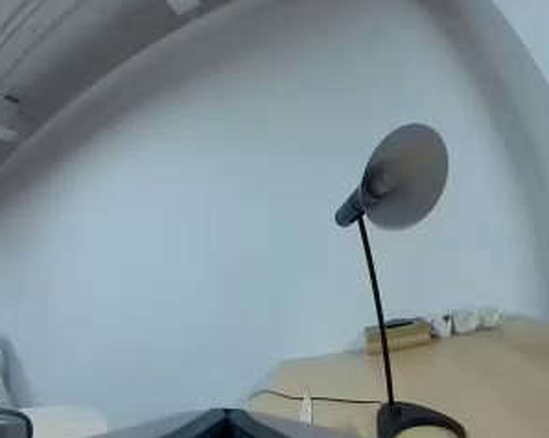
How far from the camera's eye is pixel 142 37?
4.879 feet

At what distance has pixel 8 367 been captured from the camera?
152.7 cm

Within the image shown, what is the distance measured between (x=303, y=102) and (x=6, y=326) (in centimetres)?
278.8

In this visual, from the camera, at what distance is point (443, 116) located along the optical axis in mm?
1147

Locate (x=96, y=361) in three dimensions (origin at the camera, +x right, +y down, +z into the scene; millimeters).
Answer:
(-1077, 843, 1324)

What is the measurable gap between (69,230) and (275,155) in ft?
4.577

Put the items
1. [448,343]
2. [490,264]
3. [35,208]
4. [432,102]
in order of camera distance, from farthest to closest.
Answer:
[35,208], [432,102], [490,264], [448,343]

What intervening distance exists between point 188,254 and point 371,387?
0.982 metres

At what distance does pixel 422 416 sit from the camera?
16.92 inches

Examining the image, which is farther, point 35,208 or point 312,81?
point 35,208

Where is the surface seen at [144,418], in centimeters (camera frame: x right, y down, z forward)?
(-71.6, 111.3, 119.3)

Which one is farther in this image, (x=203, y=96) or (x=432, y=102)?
(x=203, y=96)

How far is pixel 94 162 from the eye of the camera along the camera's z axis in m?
1.556

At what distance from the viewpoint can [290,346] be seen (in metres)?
1.112

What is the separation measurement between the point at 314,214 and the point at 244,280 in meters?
0.422

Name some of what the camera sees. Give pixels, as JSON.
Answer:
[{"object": "card stand", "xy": [303, 405]}]

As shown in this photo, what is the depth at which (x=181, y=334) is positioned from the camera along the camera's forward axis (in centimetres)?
123.5

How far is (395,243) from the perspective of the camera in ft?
3.616
